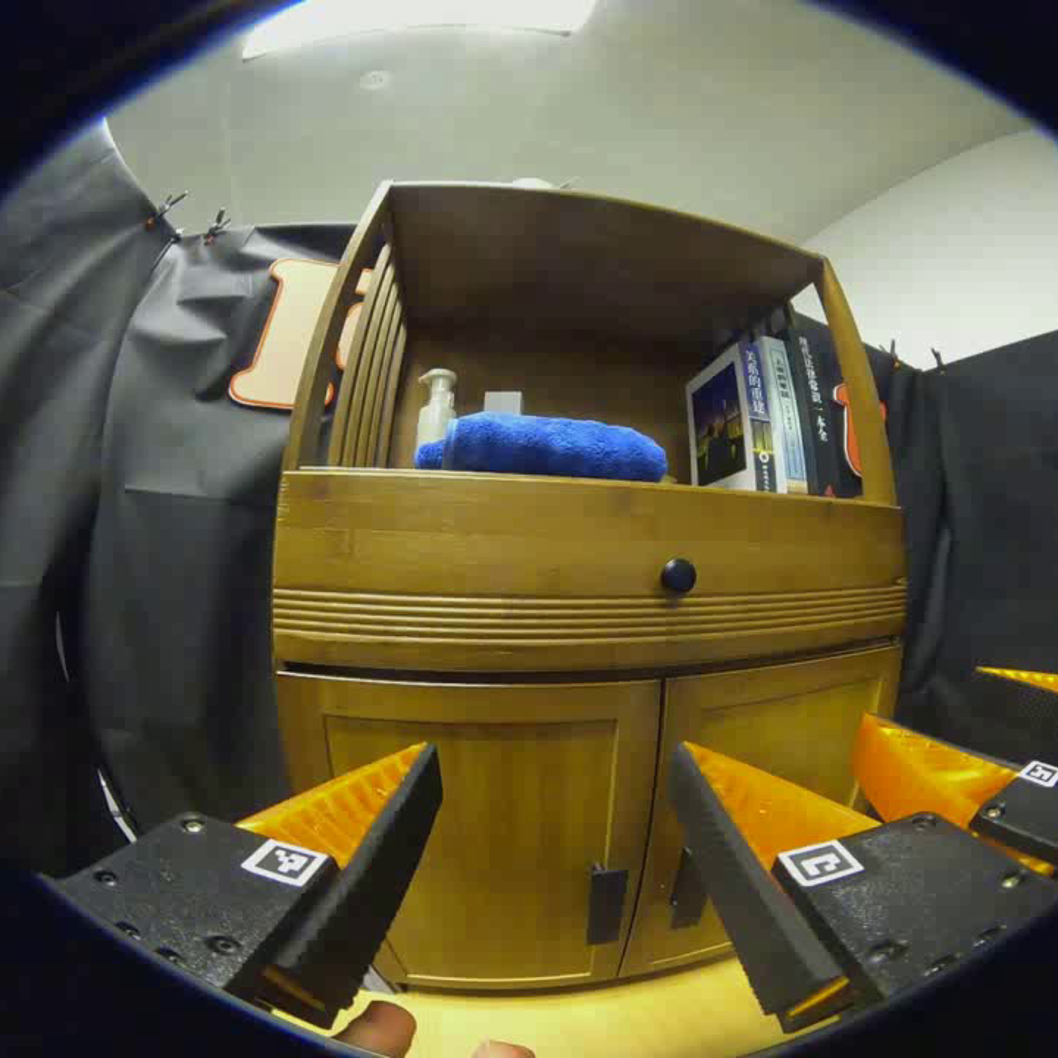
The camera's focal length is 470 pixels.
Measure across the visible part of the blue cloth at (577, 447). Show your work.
Physical span ≈ 17.8 cm
Endpoints: (442, 439), (663, 453)
Span in pixels = √((663 - 442)² + (453 - 439)²) = 221 px
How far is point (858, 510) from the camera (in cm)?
36.6
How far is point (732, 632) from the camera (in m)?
0.324
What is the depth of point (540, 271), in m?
0.550
